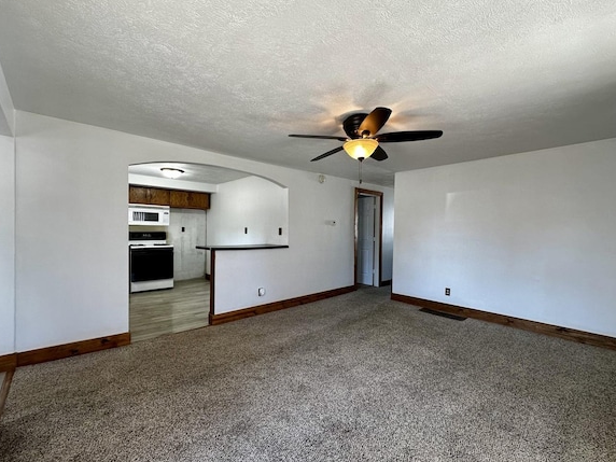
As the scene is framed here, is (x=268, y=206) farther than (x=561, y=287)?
Yes

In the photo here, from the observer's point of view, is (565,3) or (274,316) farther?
(274,316)

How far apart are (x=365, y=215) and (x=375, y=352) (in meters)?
4.14

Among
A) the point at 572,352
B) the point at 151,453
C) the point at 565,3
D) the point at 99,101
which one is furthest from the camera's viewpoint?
the point at 572,352

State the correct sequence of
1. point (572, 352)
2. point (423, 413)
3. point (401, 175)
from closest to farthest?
point (423, 413) < point (572, 352) < point (401, 175)

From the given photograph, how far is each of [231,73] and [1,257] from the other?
2675 mm

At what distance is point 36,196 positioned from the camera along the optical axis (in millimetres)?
2770

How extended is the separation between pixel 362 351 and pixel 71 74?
11.2 ft

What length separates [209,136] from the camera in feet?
10.8

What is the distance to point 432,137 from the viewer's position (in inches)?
96.9

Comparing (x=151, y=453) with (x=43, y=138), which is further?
(x=43, y=138)

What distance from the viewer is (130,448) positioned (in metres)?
1.66

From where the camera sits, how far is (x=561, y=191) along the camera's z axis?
12.0 feet

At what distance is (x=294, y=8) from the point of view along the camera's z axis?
4.64 feet

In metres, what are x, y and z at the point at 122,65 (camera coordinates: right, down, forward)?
(-1.22, -1.09, 1.90)

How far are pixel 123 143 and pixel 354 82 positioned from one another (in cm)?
267

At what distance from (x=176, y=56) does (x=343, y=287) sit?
4805 millimetres

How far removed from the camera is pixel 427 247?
16.1ft

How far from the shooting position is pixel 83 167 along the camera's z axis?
3.01m

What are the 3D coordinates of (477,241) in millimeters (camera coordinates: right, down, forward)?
(2556, 166, 4349)

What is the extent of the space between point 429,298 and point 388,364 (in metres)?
2.46

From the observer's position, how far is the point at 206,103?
2.47m

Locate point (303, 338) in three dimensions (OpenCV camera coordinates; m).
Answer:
(-0.05, 1.28, 3.41)
